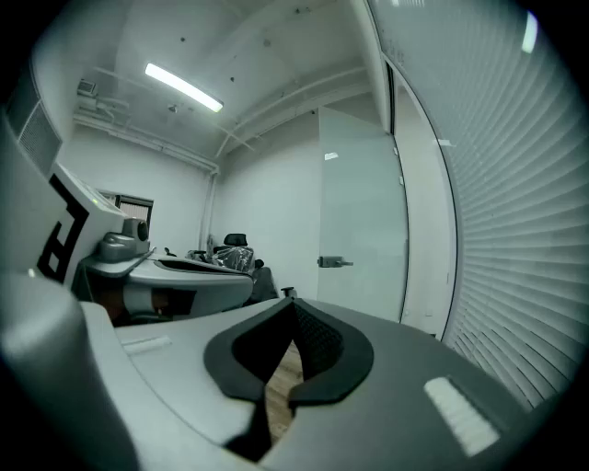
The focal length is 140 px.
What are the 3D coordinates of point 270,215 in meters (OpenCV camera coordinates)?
(-0.400, -0.274, 2.203)

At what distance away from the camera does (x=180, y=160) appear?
7.651 feet

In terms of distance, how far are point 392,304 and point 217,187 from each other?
12.343ft

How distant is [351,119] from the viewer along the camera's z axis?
100.9cm

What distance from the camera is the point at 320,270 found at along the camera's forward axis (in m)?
0.84

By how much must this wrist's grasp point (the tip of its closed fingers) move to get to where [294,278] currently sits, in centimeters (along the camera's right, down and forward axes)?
(0.7, 59.4, 180.6)

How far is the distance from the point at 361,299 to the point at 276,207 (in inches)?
67.77

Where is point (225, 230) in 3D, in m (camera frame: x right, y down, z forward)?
(-1.438, -0.048, 2.719)

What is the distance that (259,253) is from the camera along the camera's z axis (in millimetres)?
2239

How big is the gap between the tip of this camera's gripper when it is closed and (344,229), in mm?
868

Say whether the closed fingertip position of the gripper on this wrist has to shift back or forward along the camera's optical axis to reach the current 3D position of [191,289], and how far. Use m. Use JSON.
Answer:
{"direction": "back", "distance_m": 0.031}

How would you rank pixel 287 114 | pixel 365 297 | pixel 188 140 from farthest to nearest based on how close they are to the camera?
pixel 188 140 → pixel 287 114 → pixel 365 297

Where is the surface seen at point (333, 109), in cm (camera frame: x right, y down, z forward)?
(34.3, -109.1, 97.2)

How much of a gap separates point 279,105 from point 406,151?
6.704ft

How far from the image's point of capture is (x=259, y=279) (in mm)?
1946

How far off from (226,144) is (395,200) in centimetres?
341.2

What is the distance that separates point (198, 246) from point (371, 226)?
3.25 metres

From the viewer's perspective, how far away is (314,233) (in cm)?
183.2

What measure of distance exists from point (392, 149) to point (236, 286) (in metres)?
1.68

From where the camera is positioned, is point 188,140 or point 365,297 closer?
point 365,297

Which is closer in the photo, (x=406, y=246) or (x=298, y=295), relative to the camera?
(x=406, y=246)

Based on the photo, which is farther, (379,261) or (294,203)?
(294,203)

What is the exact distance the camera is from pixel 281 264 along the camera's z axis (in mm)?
2033

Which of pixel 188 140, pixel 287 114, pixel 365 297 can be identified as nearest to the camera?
pixel 365 297

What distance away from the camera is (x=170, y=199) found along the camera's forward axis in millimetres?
2259

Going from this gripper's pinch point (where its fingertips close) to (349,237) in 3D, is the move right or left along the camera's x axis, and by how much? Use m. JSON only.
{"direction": "right", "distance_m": 0.376}

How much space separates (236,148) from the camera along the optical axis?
9.502 feet
